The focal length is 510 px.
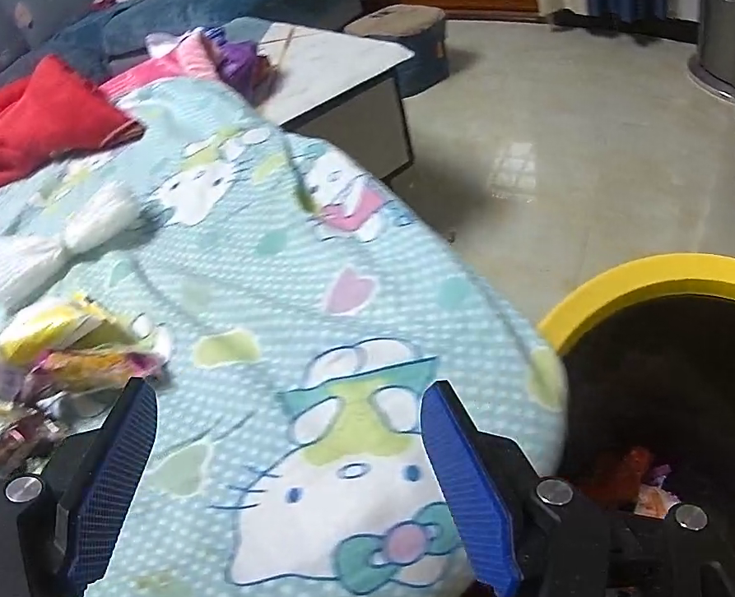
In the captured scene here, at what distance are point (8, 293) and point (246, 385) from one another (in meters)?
0.223

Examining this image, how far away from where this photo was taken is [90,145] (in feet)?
1.517

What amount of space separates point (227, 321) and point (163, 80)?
41.3cm

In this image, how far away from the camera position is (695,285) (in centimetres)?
28.7

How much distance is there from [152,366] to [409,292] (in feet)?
0.450

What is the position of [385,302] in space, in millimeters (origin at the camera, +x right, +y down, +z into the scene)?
(9, 2, 248)

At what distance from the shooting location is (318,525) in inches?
7.02

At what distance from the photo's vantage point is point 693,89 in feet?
4.336

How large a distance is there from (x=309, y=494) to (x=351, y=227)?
162 mm

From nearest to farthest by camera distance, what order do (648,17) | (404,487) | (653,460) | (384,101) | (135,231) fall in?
(404,487)
(135,231)
(653,460)
(384,101)
(648,17)

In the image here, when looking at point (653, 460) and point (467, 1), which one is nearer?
point (653, 460)

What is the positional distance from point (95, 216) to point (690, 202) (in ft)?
3.997

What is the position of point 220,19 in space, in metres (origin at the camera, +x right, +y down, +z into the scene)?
(-0.463, -0.931, 1.444)

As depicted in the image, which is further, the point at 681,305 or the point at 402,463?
the point at 681,305

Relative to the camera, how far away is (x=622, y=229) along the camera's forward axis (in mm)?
1012

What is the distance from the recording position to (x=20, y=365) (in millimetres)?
245

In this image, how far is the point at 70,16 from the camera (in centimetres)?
210.0

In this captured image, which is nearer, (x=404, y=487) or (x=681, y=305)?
(x=404, y=487)

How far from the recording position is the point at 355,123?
862 mm

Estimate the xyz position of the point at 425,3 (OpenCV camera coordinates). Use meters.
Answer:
(0.323, -1.397, 2.121)

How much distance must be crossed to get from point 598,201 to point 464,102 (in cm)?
59.5

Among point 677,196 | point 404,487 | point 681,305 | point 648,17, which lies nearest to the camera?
point 404,487

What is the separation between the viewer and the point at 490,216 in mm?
1115
